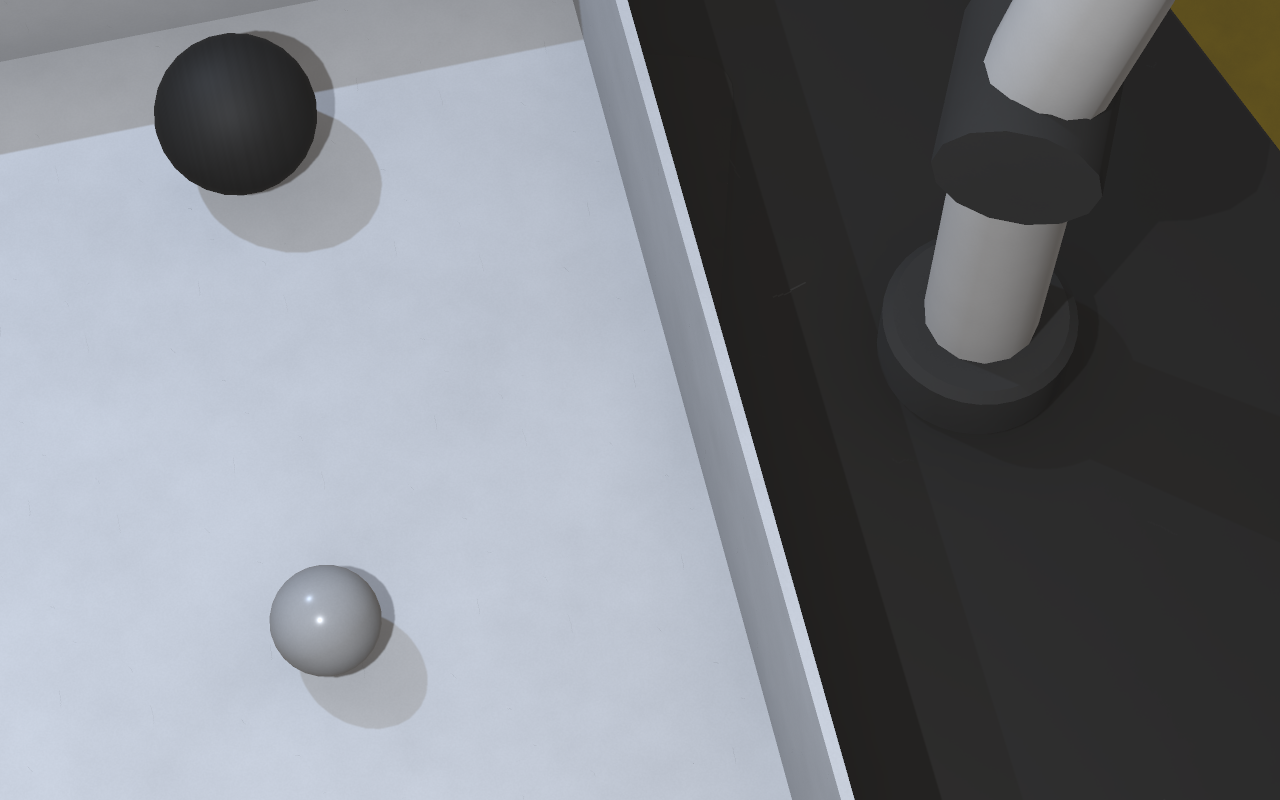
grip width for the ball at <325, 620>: 0.042 m.
